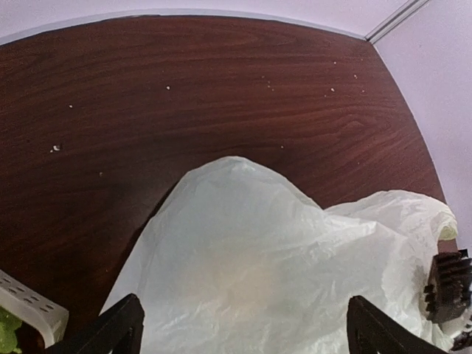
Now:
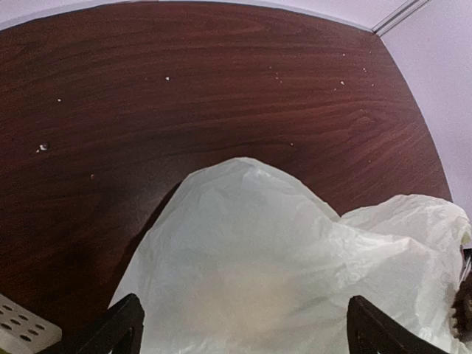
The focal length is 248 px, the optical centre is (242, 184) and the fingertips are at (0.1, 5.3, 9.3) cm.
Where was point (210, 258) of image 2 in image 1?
[204, 237]
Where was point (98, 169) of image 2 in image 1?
[106, 167]
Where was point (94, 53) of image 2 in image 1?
[101, 64]
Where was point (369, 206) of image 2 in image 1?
[351, 202]
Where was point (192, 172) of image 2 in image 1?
[190, 170]
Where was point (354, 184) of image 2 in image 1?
[343, 183]
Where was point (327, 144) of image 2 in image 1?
[316, 147]
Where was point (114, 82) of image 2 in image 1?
[120, 91]
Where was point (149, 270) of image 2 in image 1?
[151, 249]
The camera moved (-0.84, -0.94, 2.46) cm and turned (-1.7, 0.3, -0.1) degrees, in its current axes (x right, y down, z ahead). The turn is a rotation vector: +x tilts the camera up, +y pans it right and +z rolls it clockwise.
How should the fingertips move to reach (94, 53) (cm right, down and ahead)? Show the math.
Same point in image 1: (101, 64)
Lens distortion: too large to triangulate
Depth ≈ 20.1 cm
Right of the camera ≈ -15.2 cm
Down from the camera ≈ -13.5 cm
Offset = (right, down, depth) - fingertips = (-15.2, -13.5, 20.1) - (0.1, 5.3, 9.3) = (-15.3, -18.8, 10.8) cm
Between the fingers? no
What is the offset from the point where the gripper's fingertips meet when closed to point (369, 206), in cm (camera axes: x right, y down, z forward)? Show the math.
Same point in image 1: (351, 202)
Lens distortion: too large to triangulate
Depth ≈ 29.2 cm
Right of the camera ≈ 16.4 cm
Down from the camera ≈ 2.9 cm
Offset = (right, down, depth) - fingertips = (16.4, 2.9, 29.2) - (0.1, 5.3, 9.3) = (16.3, -2.4, 19.9) cm
Between the fingers? no
